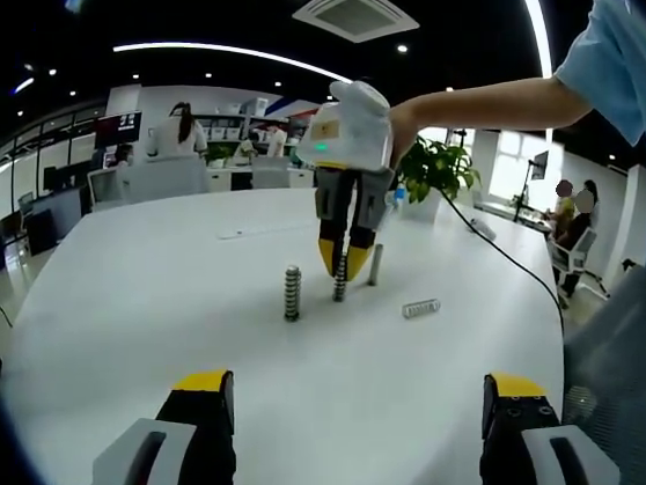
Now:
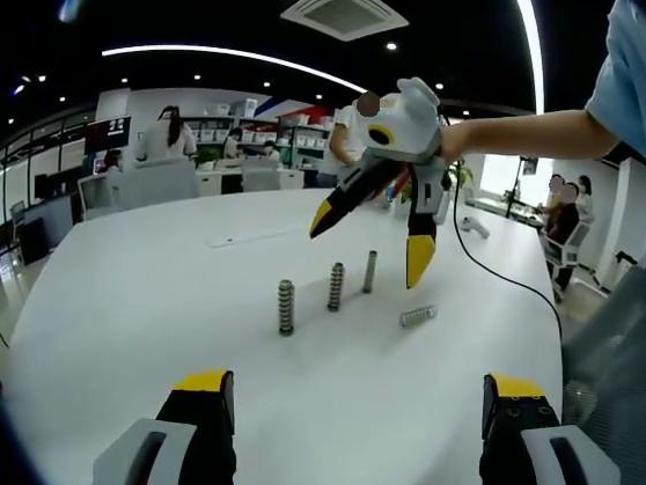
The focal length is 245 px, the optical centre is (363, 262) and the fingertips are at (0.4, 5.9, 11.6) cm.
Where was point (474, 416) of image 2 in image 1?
[474, 414]
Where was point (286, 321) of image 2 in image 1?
[292, 306]
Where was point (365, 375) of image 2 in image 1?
[366, 363]
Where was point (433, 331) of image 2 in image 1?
[436, 324]
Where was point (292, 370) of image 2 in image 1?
[295, 356]
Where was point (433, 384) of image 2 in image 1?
[433, 375]
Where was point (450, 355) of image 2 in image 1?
[451, 348]
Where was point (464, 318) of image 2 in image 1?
[467, 313]
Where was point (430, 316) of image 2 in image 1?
[433, 309]
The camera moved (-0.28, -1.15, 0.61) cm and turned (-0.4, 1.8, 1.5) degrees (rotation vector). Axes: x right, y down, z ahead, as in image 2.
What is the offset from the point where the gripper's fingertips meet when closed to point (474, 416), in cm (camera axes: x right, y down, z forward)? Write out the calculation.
Same point in image 1: (474, 414)
Lens distortion: too large to triangulate
Estimated depth ≈ 16.2 cm
Right of the camera ≈ 9.3 cm
Down from the camera ≈ 13.0 cm
From the fingertips = (right, down, depth) - fingertips = (9.3, 13.0, 16.2) - (0.4, 5.9, 11.6) = (8.9, 7.1, 4.6) cm
Would the fingertips close on that exact spot? no
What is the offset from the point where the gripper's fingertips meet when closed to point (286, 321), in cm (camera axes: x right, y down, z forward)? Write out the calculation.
Same point in image 1: (292, 306)
Lens distortion: small
Corrected for the turn = (292, 306) rotated by (0.4, -1.8, -1.5) degrees = (285, 307)
Disparity in y = 307 - 321 = -14 px
Pixels from centre = 307 - 262 = 45 px
Depth = (focal length · move down - pixels from centre · move ahead) / disparity = (245 · (-1.15) - 45 · 0.61) / (-14) = (-281.75 - 27.45) / (-14) = -309.2 / (-14) = 22.1 cm
Right of the camera ≈ -7.4 cm
Down from the camera ≈ 5.6 cm
From the fingertips = (right, down, depth) - fingertips = (-7.4, 5.6, 22.1) - (0.4, 5.9, 11.6) = (-7.8, -0.3, 10.5) cm
Would the fingertips close on that exact spot? no
